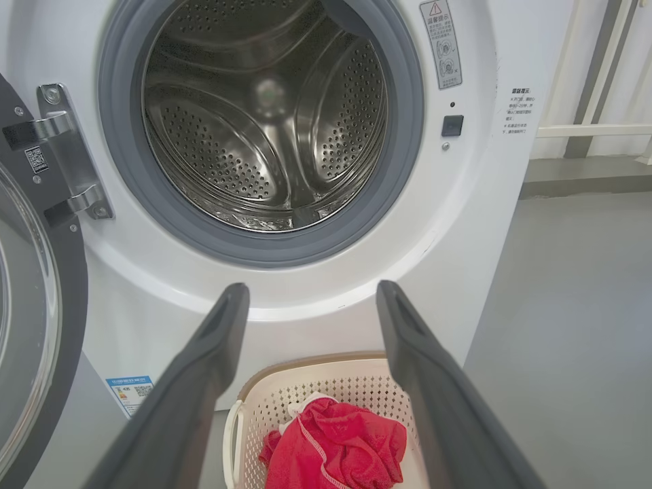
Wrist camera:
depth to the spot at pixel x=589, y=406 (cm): 59.2
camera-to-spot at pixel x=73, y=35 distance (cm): 29.6
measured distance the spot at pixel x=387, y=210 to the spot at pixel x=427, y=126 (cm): 11.0
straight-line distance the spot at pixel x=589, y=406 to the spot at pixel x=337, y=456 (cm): 50.9
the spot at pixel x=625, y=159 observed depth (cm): 158.0
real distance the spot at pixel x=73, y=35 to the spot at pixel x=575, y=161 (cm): 190.6
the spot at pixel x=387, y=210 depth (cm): 43.6
